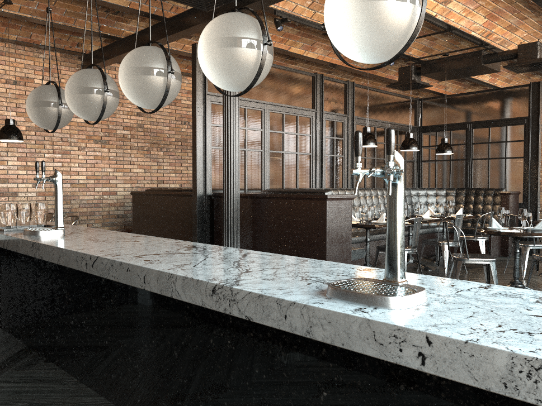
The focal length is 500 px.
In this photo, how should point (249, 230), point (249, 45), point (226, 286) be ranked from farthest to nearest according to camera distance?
1. point (249, 230)
2. point (249, 45)
3. point (226, 286)

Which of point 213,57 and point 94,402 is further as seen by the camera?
point 94,402

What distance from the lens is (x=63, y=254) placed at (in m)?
2.80

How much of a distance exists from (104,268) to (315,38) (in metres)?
6.64

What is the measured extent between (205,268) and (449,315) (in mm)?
1086

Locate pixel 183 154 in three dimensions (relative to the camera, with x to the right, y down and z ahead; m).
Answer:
(-1.81, -1.00, 10.33)

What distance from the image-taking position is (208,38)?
6.86 ft

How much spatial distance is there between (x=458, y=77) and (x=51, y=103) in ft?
24.5

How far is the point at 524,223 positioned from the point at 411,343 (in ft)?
15.3

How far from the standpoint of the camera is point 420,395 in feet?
4.70

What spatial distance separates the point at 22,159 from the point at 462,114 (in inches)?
317

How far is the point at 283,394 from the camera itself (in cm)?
184

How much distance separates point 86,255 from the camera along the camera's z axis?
8.47 feet

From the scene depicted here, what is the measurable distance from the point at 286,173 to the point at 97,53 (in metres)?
3.80

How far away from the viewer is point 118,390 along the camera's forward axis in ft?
9.15

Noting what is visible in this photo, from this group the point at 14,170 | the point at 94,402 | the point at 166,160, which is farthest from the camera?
the point at 166,160

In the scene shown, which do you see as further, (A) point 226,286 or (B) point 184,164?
(B) point 184,164

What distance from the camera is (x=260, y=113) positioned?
7.29 meters

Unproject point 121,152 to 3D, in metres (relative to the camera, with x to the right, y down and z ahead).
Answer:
(-2.81, -0.96, 9.35)

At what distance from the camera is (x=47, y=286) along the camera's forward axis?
3531 millimetres

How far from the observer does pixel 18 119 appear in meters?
8.10

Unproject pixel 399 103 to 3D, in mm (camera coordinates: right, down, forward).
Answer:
(2553, -1996, 9864)

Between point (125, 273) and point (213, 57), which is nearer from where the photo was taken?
point (213, 57)
